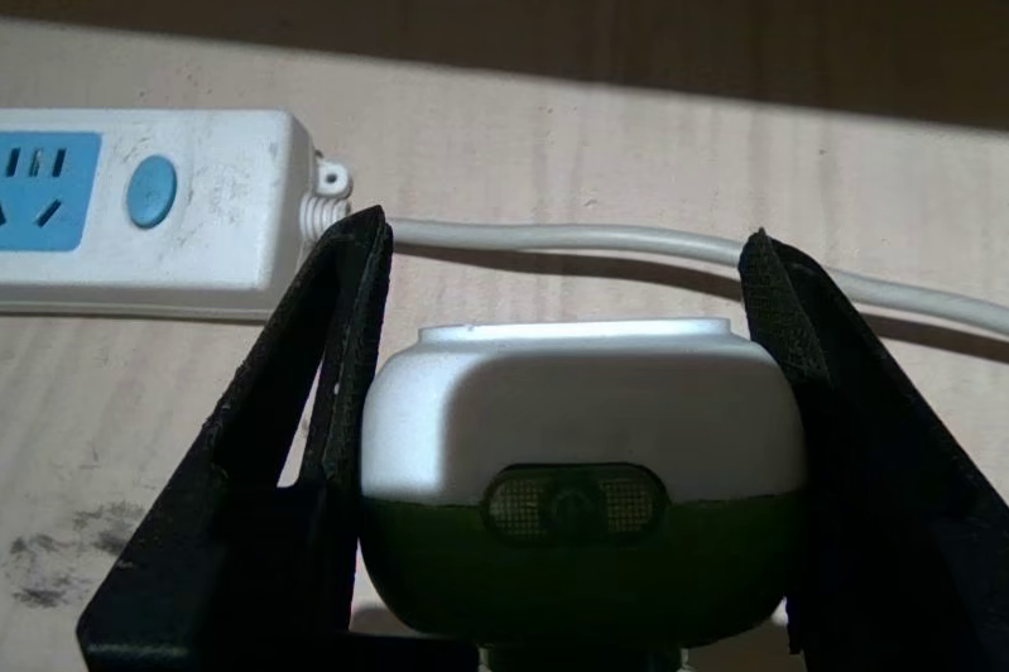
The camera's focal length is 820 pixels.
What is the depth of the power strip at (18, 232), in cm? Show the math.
Physical size ~ 5.5 cm
Edges: (17, 311), (20, 110)
Size in pixels = sqrt((20 - 17)**2 + (311 - 110)**2) = 201 px
Distance from the camera = focal length * physical size / size in pixels = 820 * 5.5 / 201 = 22.4 cm
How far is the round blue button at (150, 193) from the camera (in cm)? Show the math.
Physical size ~ 1.9 cm
Edges: (140, 226), (163, 156)
Size in pixels = sqrt((163 - 140)**2 + (226 - 156)**2) = 74 px
Distance from the camera = focal length * physical size / size in pixels = 820 * 1.9 / 74 = 21.1 cm
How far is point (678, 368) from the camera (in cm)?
8.0
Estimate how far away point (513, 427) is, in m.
0.078
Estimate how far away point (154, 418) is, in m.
0.226
